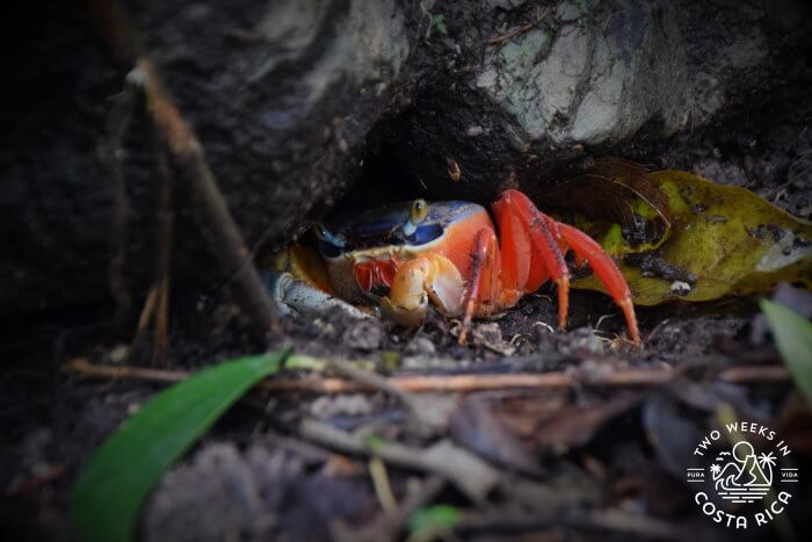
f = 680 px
**Question:** How far back from the lens is the crab seen at (442, 262)? No need to be exact. Reply in plain English.
**Answer:** That's 16 cm.

**Question:** Is distance camera to point (448, 154) smaller than 40 cm? (yes/no)
**Answer:** Yes.

**Question:** In this picture, how far from the camera is point (267, 215)? No need to be exact. Reply in plain English.
**Answer:** It's 12 cm away.

**Question:** Need depth of point (153, 464) from the camera. No need to be exact. Reply in plain English.
**Answer:** Looks like 9 cm.

**Question:** What's the depth to point (17, 22)? No need to be exact. Reply in plain English.
**Answer:** It's roughly 9 cm from the lens.

